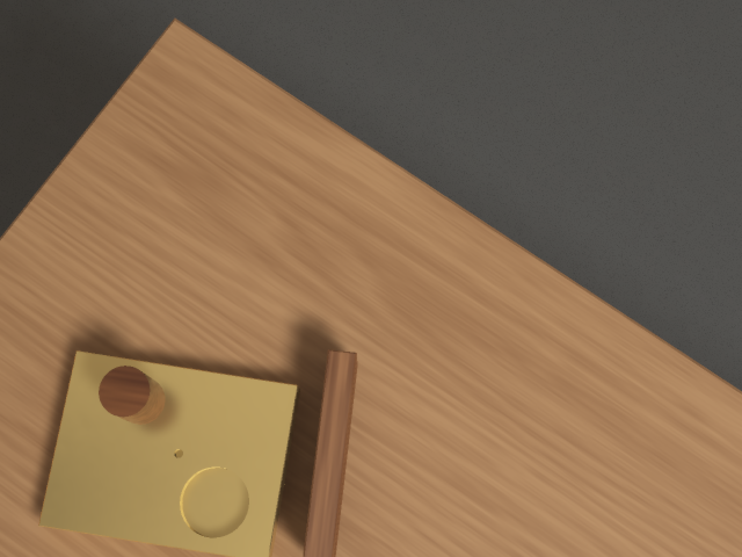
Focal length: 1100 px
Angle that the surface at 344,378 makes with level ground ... 0 degrees
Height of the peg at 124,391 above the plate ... 4.0 cm
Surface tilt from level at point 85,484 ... 0 degrees
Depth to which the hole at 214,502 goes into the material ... 0.8 cm
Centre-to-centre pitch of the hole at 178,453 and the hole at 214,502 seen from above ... 3.1 cm
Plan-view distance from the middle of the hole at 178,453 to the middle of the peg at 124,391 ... 3.4 cm
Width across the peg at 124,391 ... 2.5 cm
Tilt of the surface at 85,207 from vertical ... 90 degrees
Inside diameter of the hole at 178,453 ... 0.5 cm
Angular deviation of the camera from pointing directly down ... 13 degrees
